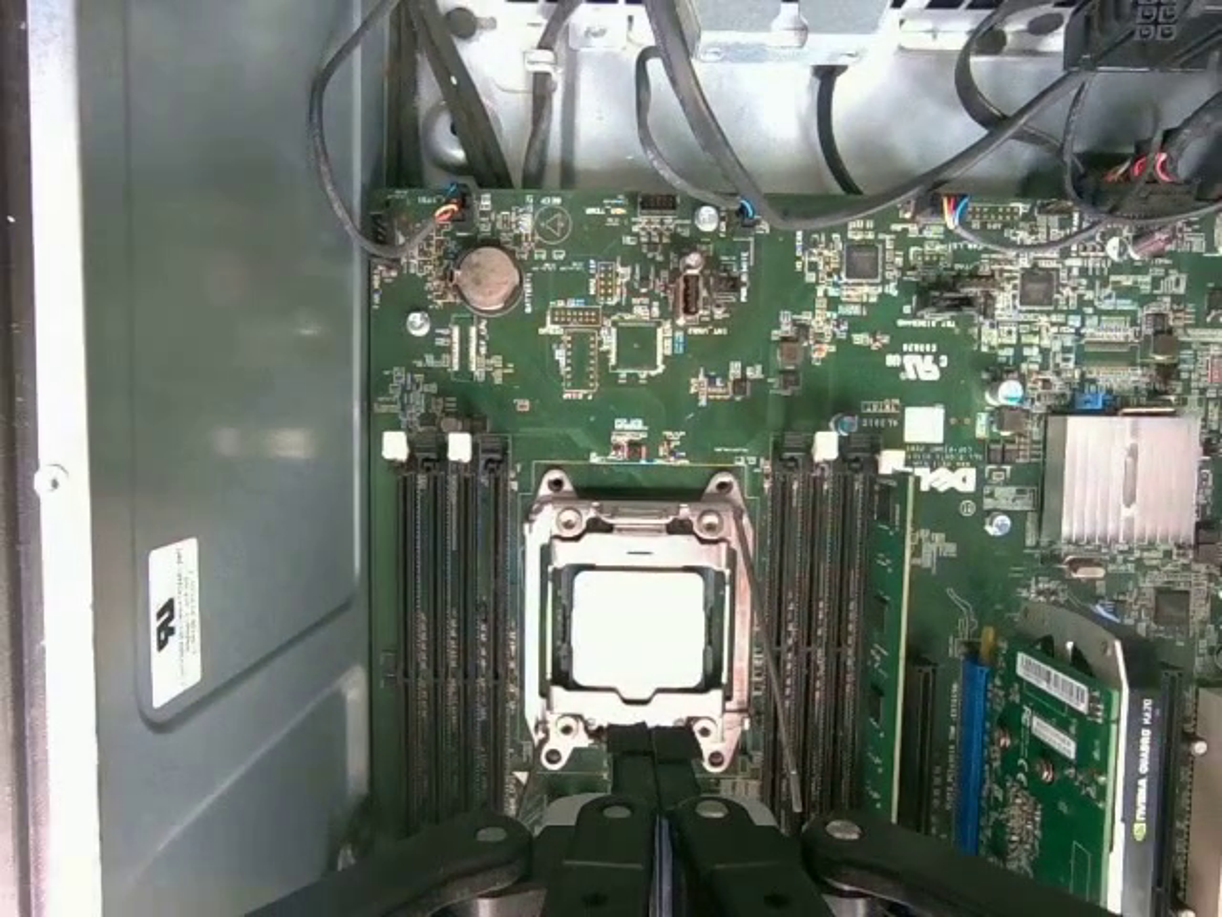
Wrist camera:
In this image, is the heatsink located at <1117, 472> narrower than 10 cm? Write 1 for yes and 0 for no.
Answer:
1
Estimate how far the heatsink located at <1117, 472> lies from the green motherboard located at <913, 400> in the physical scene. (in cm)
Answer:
6.9 cm
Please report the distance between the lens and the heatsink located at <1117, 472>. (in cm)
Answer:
24.4 cm
